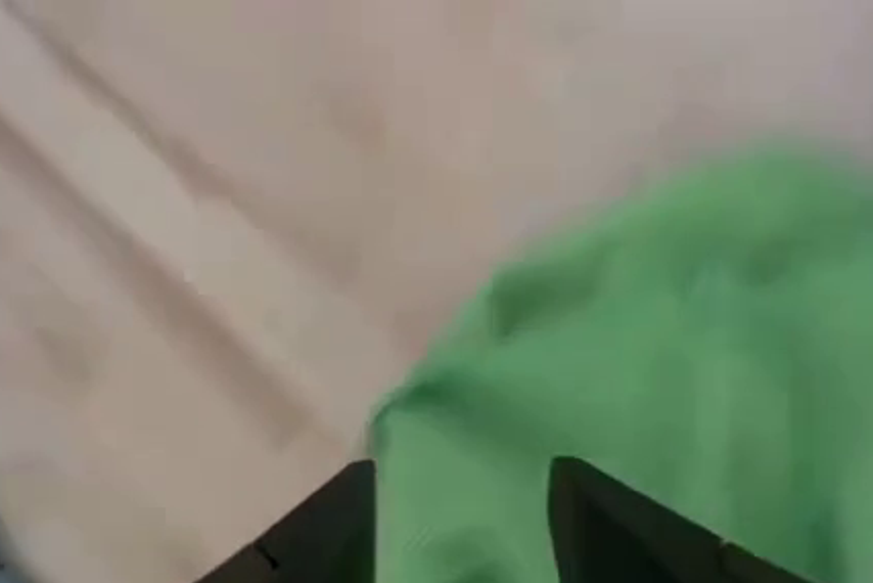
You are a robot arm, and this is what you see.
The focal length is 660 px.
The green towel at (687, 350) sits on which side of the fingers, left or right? right
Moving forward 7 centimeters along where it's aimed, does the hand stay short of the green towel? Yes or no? yes
